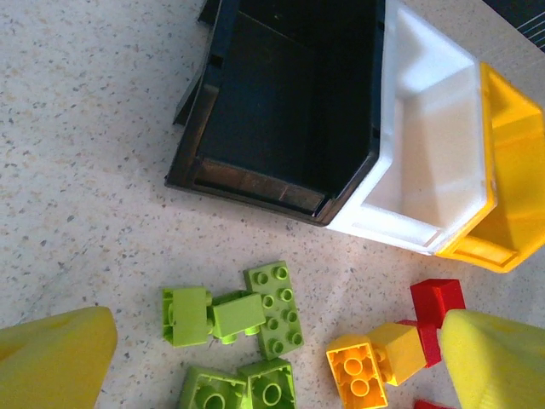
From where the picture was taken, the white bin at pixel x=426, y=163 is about 32cm away.
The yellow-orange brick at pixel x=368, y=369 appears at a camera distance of 25cm.
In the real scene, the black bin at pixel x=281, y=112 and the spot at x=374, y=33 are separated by 9cm, point to point.
